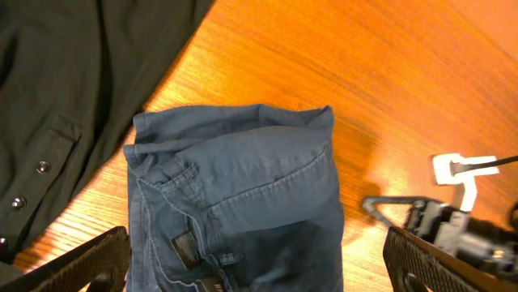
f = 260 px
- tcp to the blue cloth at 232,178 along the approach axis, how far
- Roughly 18.2cm.
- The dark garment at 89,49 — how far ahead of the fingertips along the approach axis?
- Roughly 20.5cm.
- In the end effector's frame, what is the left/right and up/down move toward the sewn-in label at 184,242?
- 8.4cm left / 15.2cm down.
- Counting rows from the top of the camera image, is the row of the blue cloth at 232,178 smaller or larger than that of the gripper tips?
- Smaller.
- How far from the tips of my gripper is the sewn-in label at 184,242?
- Roughly 22.6cm.
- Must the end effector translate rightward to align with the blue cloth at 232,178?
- No.
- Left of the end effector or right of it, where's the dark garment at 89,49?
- Left.
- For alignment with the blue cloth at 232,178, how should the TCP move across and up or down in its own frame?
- 3.0cm left / 9.1cm down.
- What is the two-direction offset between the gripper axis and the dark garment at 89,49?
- 17.0cm left / 4.4cm up.
